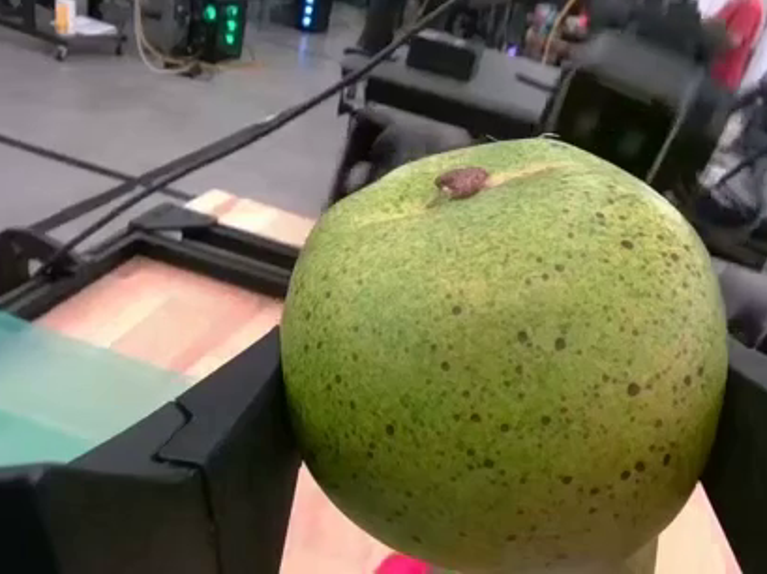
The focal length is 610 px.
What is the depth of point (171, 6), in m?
4.344
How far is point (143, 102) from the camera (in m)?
3.490
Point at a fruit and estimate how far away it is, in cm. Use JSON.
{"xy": [505, 359], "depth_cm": 7.3}
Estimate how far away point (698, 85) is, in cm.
21.6
